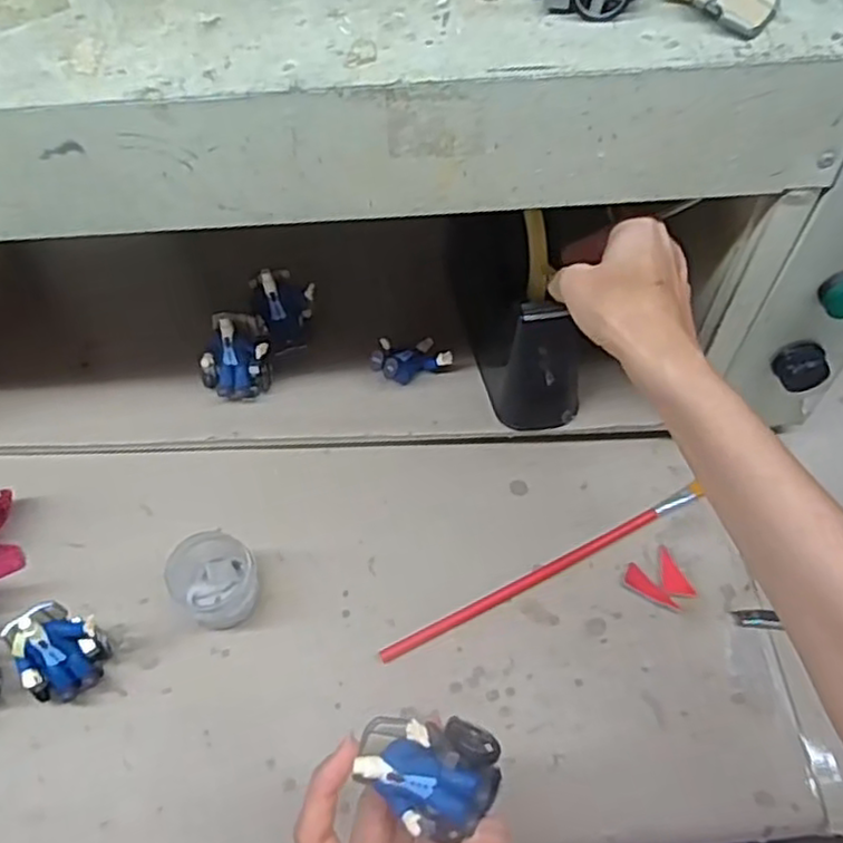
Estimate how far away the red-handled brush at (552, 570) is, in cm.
50.0
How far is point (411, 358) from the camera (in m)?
0.543
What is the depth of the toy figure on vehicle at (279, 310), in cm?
57.5
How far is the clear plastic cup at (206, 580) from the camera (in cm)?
48.5
